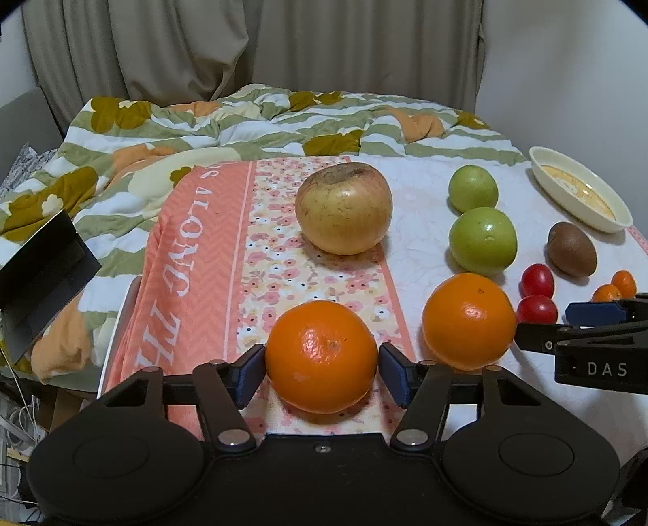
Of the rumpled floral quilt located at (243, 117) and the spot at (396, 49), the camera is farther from the spot at (396, 49).
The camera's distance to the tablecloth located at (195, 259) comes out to 22.5 cm.
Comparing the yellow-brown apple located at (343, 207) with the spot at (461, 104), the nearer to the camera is the yellow-brown apple located at (343, 207).
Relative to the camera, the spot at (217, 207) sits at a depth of 26.5 cm.
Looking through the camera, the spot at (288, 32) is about 97.5 cm away.
